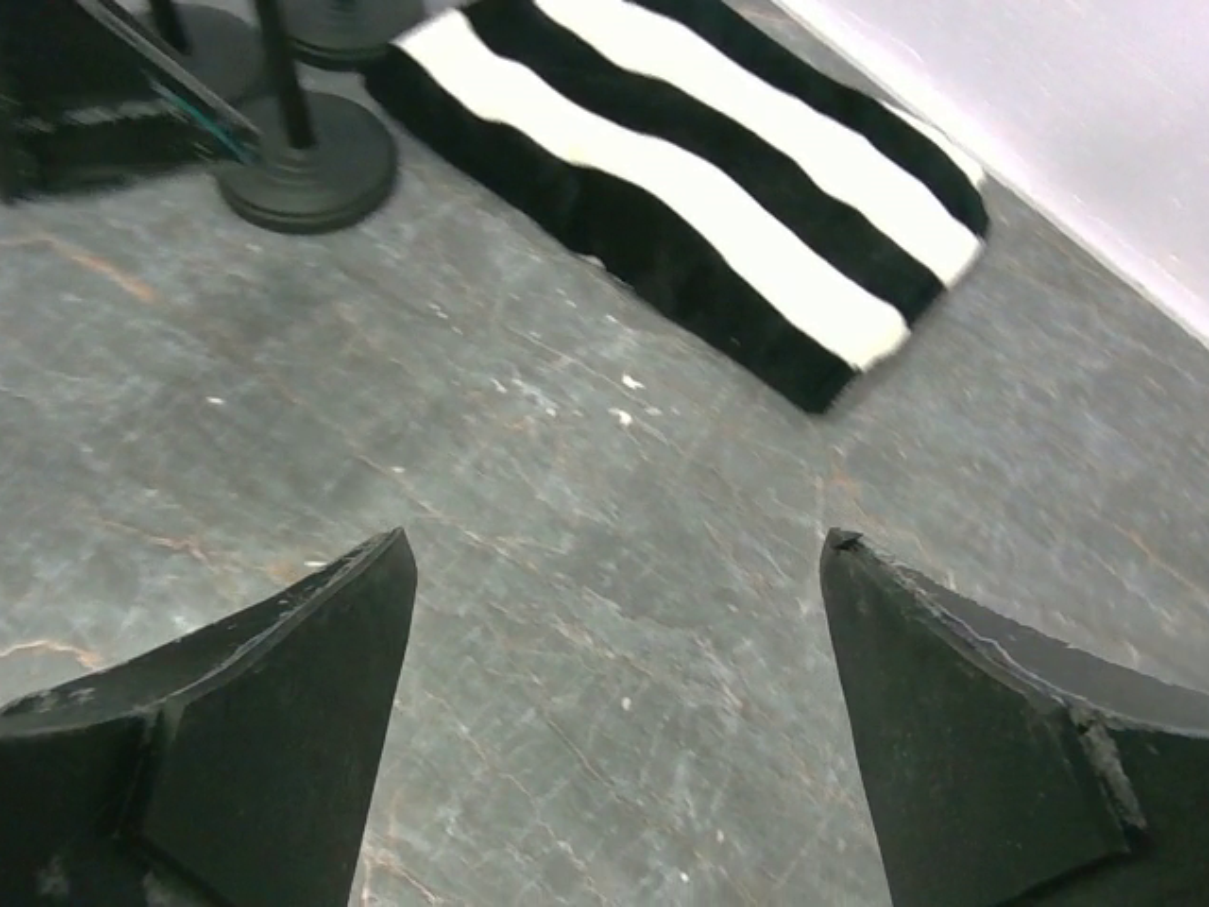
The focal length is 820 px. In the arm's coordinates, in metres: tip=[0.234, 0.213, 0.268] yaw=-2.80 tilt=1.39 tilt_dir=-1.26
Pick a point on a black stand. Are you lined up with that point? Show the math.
Black stand: at (320, 180)
Going straight down, the gripper lands at: (536, 760)
Error right in the picture ≈ -0.148 m
Error up in the picture ≈ 0.323 m
Picture right, in the arm's axes = (cos(yaw), sin(yaw)) = (cos(-2.80), sin(-2.80)) = (-0.942, -0.335)
Picture up, in the arm's axes = (-sin(yaw), cos(yaw)) = (0.335, -0.942)
Move = error right × picture right + error up × picture up = -0.148 × (-0.942, -0.335) + 0.323 × (0.335, -0.942) = (0.248, -0.255) m
New position = tip + move = (0.234, 0.213) + (0.248, -0.255) = (0.482, -0.042) m
Length of the move = √(0.248² + (-0.255)²) = 0.356 m
Lined up (within 0.02 m)? 0.356 ≥ 0.02, so no
